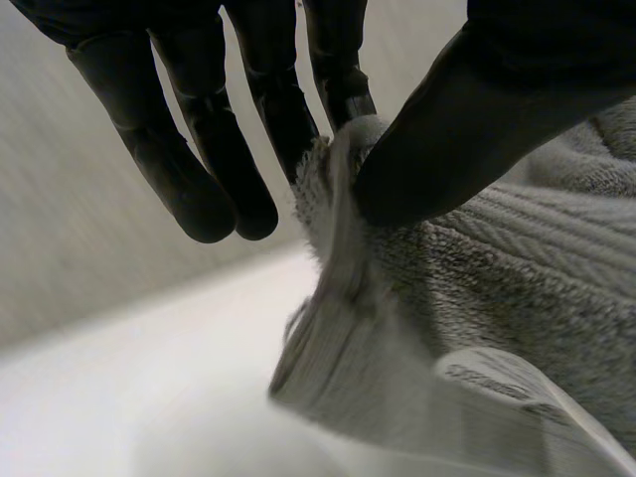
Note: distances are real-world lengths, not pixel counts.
direct distance pixel (60, 277)–pixel (283, 184) - 35.8 centimetres
pixel (143, 239) depth from viewpoint - 57.6 centimetres
pixel (78, 99) camera distance - 51.0 centimetres
pixel (142, 374) vs pixel (201, 449) closest - pixel (201, 449)
pixel (283, 184) depth estimate - 67.1 centimetres
distance camera to pixel (60, 277) - 53.2 centimetres
pixel (22, 265) z-depth - 50.9 centimetres
